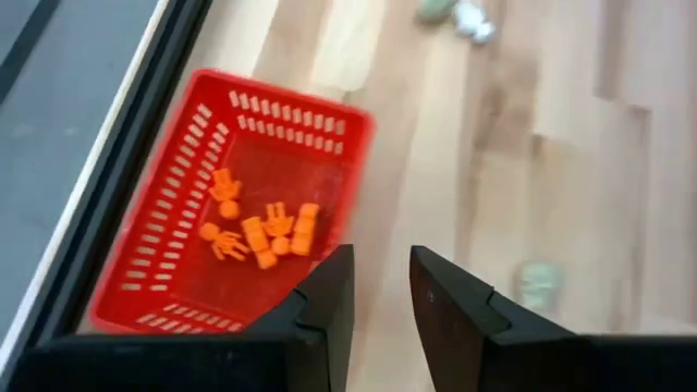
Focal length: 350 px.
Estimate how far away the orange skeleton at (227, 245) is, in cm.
23.3
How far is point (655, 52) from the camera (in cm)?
28.3
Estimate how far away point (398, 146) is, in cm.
26.0
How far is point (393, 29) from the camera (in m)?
0.283
